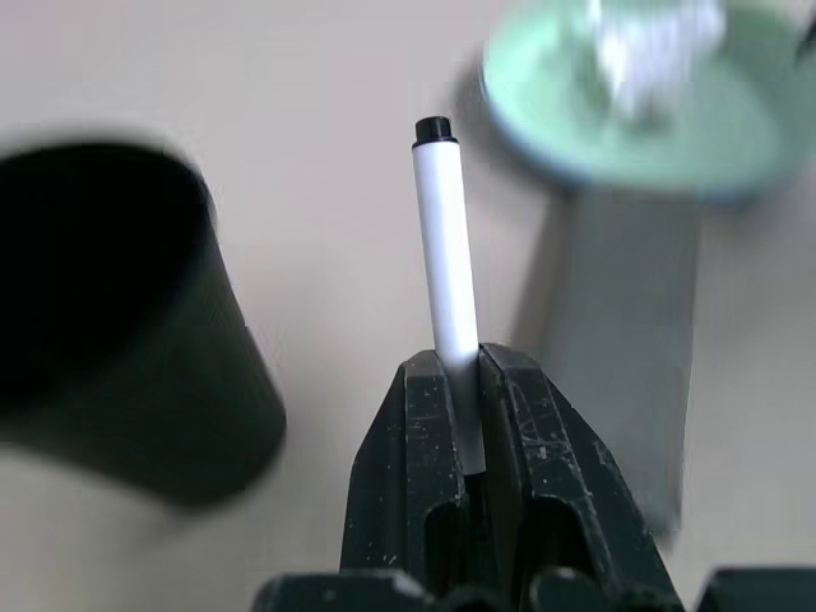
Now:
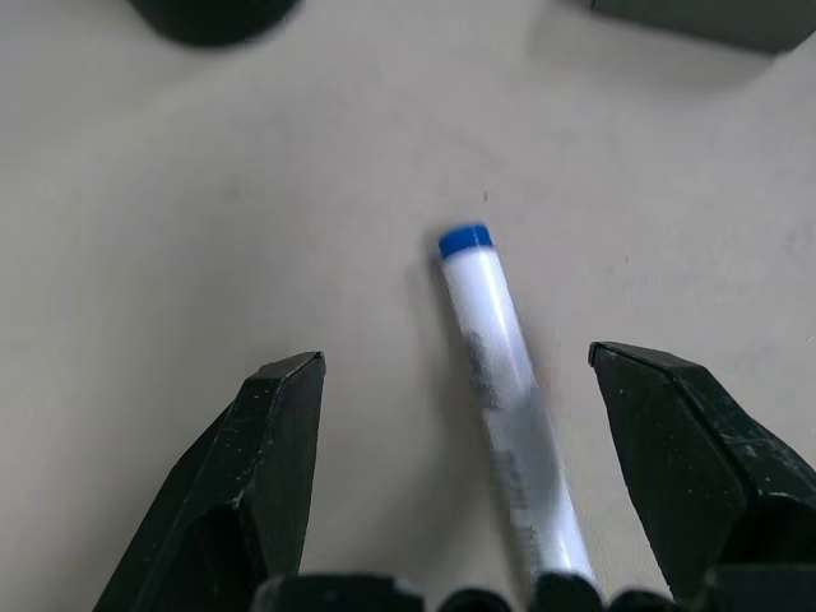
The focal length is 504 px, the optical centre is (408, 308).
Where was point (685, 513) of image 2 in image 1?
on the gripper
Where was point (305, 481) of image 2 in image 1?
on the gripper
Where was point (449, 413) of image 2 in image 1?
out of view
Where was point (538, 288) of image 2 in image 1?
out of view
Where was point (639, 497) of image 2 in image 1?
on the gripper
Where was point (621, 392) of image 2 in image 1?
on the gripper
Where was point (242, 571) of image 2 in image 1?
on the gripper
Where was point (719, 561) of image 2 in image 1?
on the gripper
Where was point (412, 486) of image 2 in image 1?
out of view
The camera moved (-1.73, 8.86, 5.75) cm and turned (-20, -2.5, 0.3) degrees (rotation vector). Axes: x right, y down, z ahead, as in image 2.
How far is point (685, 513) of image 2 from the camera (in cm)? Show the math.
Match in image 1: it moves with the camera, so can't triangulate
Estimated depth ≈ 7.0 cm
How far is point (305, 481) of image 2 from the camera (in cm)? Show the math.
Match in image 1: it moves with the camera, so can't triangulate
Estimated depth ≈ 8.3 cm
